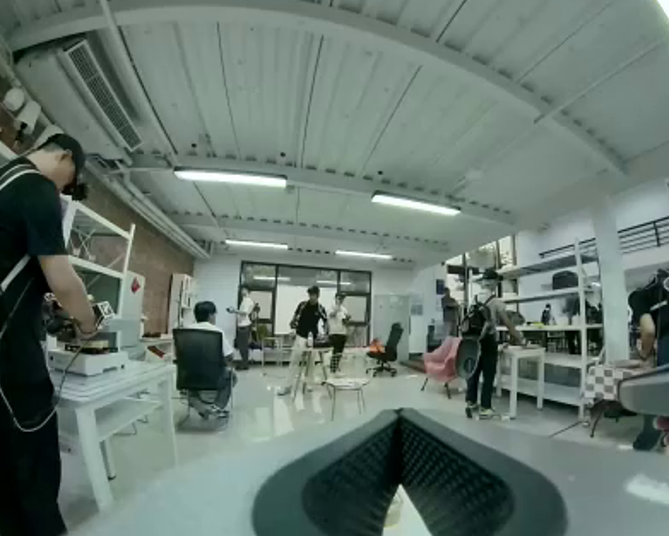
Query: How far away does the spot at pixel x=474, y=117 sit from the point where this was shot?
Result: about 1.861 m
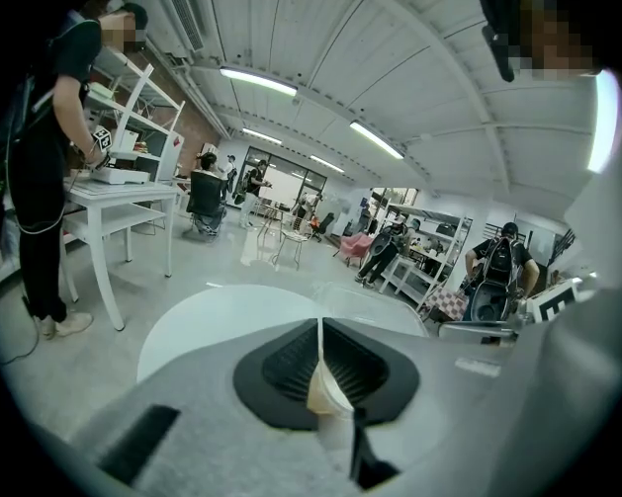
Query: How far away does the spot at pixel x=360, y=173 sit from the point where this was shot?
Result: about 4.227 m
